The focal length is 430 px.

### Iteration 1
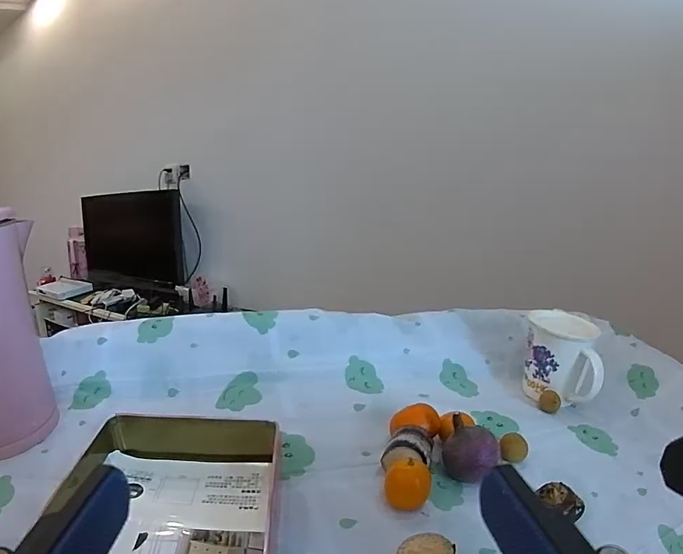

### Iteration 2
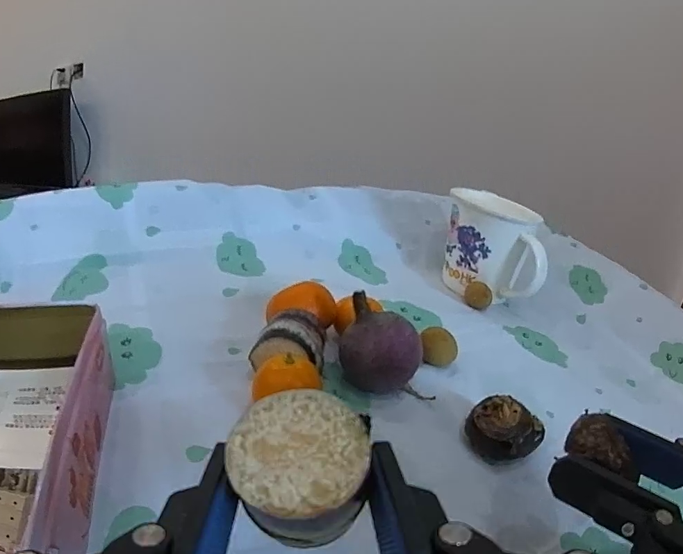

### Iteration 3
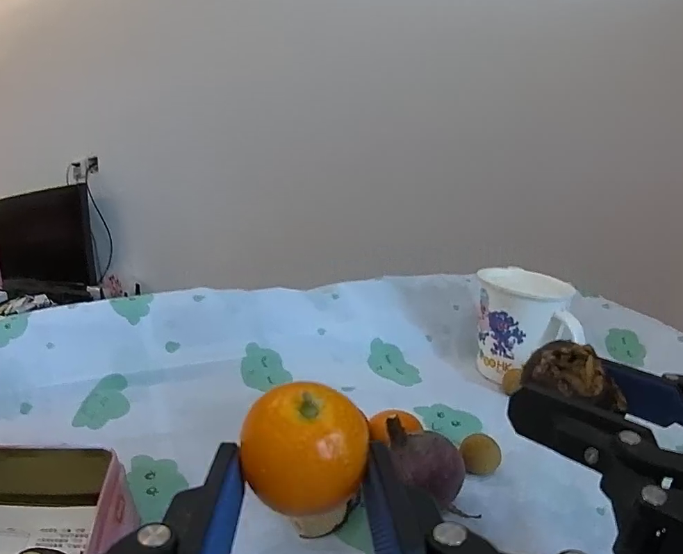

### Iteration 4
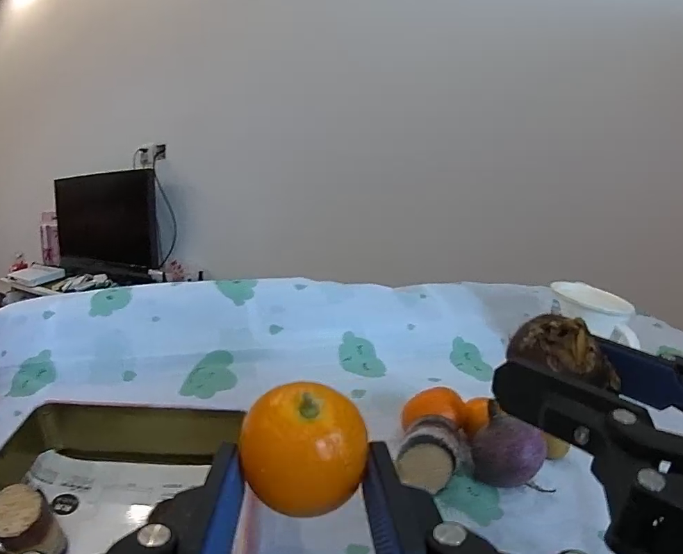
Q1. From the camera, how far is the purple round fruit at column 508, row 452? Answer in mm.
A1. 229

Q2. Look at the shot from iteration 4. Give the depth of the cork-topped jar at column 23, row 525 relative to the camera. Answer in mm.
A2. 127

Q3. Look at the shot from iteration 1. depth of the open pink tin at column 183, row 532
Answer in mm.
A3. 239

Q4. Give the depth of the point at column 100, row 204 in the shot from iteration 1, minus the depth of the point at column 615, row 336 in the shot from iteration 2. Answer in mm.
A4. 1575

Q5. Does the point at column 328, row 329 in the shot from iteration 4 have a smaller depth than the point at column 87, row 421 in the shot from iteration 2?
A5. No

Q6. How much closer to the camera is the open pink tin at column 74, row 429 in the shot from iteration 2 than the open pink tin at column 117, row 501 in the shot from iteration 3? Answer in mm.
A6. 22

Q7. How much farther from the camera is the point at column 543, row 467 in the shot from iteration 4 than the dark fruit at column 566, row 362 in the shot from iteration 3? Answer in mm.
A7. 127

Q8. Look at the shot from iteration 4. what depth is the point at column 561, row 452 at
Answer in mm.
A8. 269

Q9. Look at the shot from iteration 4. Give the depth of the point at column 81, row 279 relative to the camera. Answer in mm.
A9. 1759

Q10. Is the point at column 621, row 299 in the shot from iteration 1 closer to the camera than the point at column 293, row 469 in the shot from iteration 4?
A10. No

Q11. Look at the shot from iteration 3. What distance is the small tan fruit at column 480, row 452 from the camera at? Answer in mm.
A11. 245

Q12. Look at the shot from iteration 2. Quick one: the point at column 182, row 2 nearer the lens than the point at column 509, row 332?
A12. No

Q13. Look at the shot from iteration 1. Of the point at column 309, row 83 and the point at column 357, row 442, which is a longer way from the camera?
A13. point at column 309, row 83

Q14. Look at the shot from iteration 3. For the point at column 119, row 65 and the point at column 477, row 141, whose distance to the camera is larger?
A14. point at column 119, row 65

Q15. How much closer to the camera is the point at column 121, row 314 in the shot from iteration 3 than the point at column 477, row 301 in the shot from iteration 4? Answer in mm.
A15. 128

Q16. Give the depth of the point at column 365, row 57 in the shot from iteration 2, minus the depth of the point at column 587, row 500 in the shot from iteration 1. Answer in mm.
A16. 937

